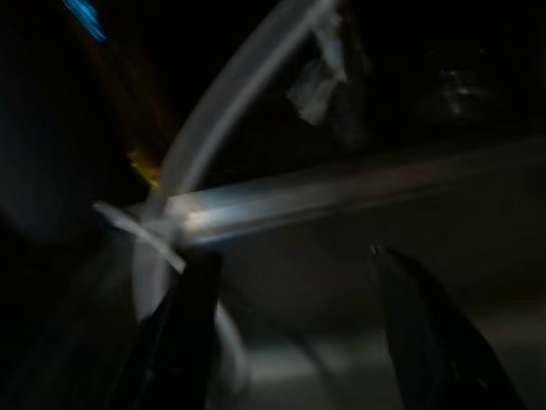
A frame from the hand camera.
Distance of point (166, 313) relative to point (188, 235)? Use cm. 18.3 centimeters
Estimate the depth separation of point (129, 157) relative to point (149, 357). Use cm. Approximately 27.4 centimeters.
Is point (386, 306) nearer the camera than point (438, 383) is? No.
